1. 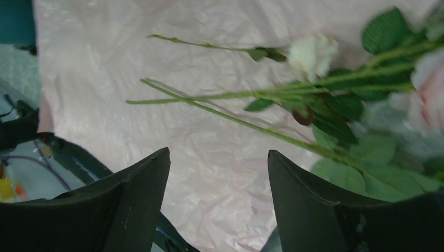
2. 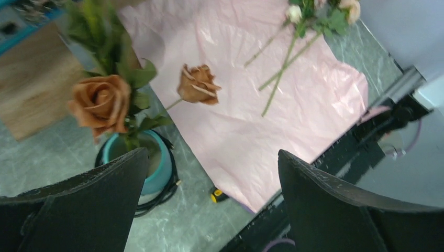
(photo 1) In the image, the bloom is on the right.
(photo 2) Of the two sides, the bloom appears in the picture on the right.
